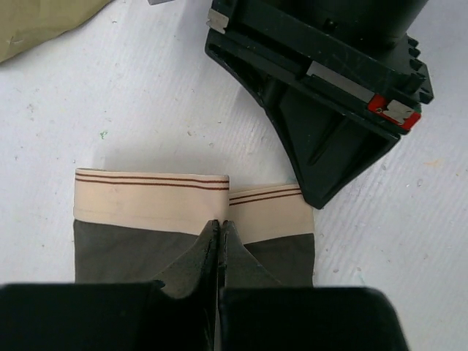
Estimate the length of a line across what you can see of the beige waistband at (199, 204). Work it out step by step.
Actual span ~ 16.8 cm
Endpoints: (75, 189), (312, 219)
Apparent span = sqrt((312 - 75)**2 + (219 - 189)**2) = 239 px
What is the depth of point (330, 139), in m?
0.145
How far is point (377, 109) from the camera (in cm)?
11.5
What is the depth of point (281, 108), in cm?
15.0
